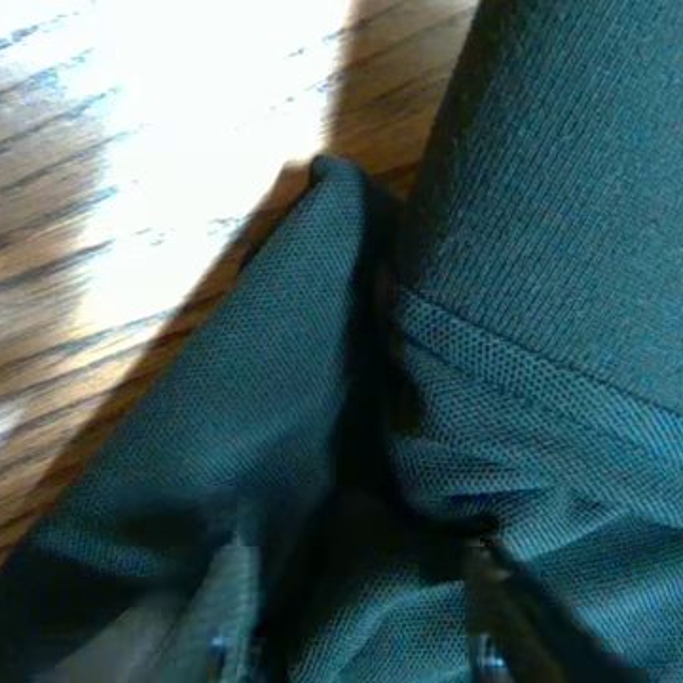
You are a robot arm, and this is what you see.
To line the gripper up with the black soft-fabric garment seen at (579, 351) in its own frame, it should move 3.4cm right and 3.1cm up.
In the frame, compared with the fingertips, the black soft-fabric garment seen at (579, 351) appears higher.
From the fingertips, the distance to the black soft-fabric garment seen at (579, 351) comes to 4.7cm.
